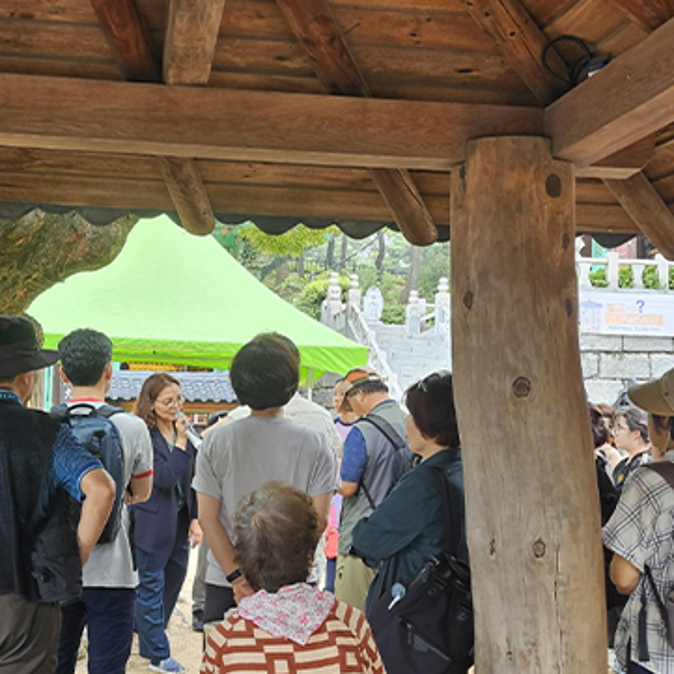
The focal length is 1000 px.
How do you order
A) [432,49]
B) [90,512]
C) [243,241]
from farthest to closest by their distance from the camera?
1. [243,241]
2. [432,49]
3. [90,512]

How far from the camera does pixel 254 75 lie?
3522 mm

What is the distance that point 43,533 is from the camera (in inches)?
114

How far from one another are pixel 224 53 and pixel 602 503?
6.70 feet

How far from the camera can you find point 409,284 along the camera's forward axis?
142 feet

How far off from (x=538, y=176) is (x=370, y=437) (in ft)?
7.31

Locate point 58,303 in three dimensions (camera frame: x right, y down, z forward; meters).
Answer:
(-2.92, -0.35, 10.41)

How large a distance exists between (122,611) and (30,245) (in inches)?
164

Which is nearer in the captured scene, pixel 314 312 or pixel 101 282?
pixel 101 282

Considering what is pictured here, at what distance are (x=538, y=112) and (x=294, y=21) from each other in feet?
2.86

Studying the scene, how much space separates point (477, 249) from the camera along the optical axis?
10.8ft

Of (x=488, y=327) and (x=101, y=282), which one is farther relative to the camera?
(x=101, y=282)

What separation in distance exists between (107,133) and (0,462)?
3.54ft

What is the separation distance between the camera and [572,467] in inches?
124

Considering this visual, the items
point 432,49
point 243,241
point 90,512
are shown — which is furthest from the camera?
point 243,241

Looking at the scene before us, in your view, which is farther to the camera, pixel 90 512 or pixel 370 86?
pixel 370 86

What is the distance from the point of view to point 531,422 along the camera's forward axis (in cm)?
314

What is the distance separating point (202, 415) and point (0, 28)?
1208 cm

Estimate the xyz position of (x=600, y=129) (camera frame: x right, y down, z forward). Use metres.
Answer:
(0.77, -0.61, 3.06)

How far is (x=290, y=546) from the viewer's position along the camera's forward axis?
2479 mm

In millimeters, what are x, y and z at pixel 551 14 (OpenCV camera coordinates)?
(697, -1052, 3399)

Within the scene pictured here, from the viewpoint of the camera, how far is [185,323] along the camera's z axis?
1012cm

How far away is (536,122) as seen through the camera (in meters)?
3.46
